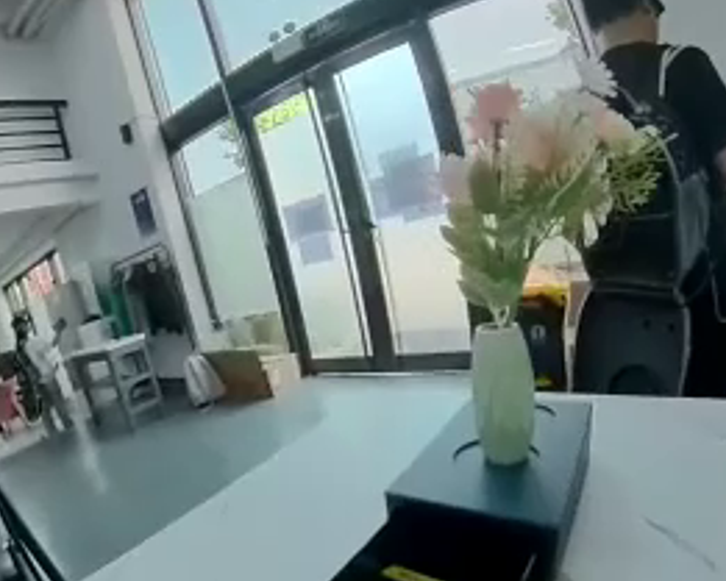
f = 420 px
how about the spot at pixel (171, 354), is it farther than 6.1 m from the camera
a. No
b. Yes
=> a
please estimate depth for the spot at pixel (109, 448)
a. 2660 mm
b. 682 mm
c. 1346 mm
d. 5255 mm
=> a
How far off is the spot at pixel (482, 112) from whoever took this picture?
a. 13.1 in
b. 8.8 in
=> a
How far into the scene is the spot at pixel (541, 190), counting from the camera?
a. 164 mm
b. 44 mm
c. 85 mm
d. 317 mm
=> d
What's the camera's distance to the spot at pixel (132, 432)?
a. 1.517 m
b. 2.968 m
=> b
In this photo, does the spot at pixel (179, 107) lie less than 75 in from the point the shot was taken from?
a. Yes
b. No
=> b
